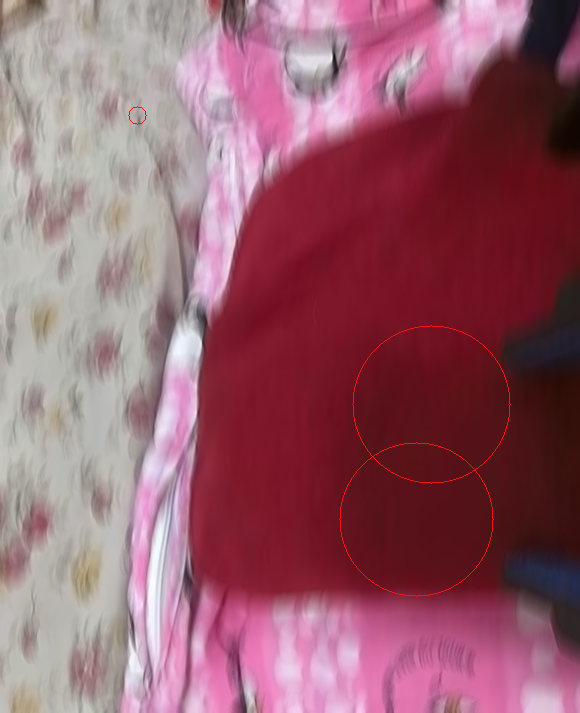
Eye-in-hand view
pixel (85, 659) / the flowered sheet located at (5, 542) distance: 89 mm
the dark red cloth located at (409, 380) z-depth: 148 mm
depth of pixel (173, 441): 275 mm
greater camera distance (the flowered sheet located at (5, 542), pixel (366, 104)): pixel (366, 104)
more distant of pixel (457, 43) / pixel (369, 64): pixel (369, 64)
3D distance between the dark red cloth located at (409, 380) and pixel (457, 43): 244 mm
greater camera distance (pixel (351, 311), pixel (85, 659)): pixel (85, 659)
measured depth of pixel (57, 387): 305 mm
